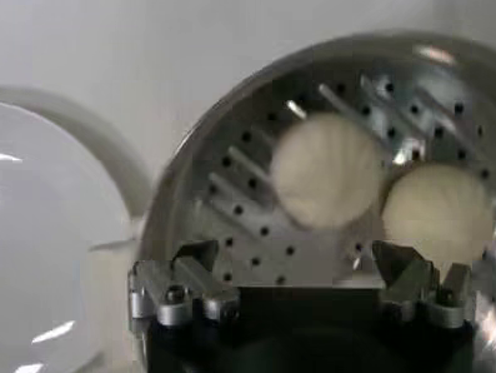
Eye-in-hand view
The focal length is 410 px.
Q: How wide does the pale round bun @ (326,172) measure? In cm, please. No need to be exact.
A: I'd estimate 7 centimetres.
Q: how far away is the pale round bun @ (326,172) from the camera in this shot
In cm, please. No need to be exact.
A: It's 25 centimetres away.
